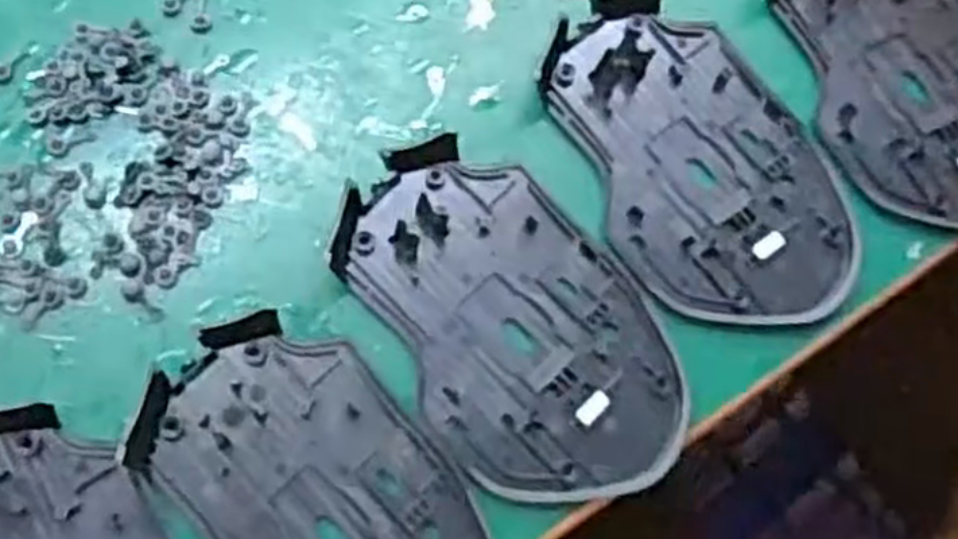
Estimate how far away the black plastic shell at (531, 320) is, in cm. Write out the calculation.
Endpoints: (402, 147), (621, 497)
Actual size ≈ 12.2 cm
Apparent size = √((621 − 402)² + (497 − 147)²) = 413 px
Focal length ≈ 1050 px
Distance from the camera = focal length × actual size / apparent size = 1050 × 12.2 / 413 = 31.0 cm
